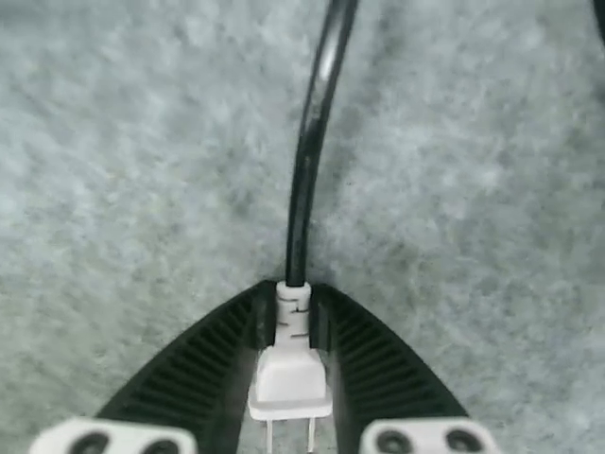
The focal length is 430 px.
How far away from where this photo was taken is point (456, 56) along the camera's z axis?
9.3 cm

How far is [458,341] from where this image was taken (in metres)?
0.127

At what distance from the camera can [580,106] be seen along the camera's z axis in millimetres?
97

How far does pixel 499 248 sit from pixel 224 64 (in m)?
0.083

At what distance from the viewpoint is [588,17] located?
0.089 m

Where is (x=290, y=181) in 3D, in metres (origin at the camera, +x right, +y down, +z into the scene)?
(-0.005, -0.012, 0.106)

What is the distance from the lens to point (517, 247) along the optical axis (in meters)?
0.113

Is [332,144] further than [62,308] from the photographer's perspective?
No

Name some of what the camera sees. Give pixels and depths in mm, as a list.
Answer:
- gray mat (113, 141): 103 mm

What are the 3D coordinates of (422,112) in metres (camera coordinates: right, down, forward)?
(0.025, -0.027, 0.098)

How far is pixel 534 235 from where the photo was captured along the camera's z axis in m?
0.111

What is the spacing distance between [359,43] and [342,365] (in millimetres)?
70

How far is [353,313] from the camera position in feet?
0.353

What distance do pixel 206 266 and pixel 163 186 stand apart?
0.025 metres

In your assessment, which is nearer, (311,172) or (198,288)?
(311,172)

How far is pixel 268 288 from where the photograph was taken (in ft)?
0.377

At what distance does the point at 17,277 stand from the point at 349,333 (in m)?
0.095
